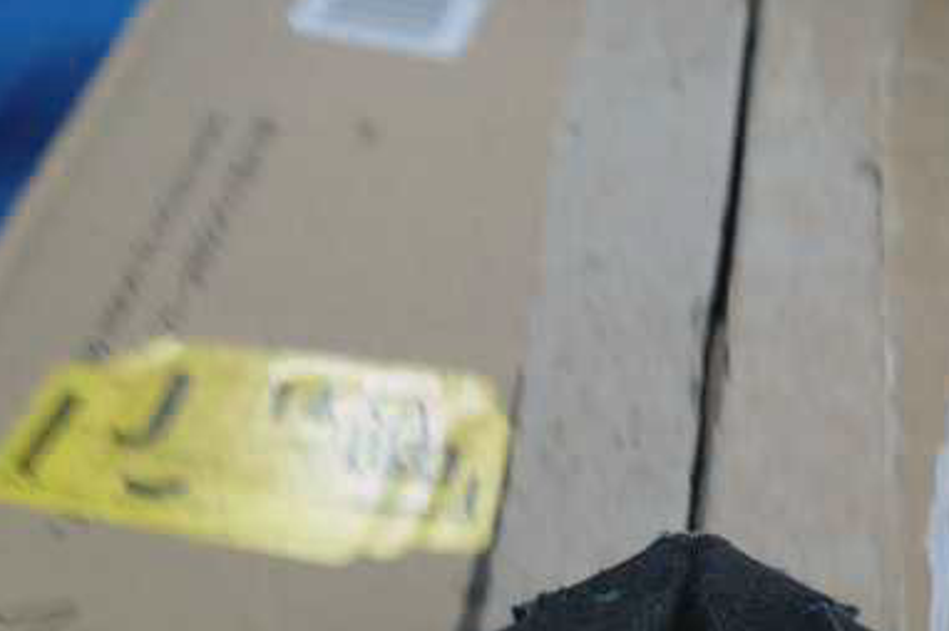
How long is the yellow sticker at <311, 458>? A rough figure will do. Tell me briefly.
End to end, the yellow sticker at <311, 458> spans about 7 centimetres.
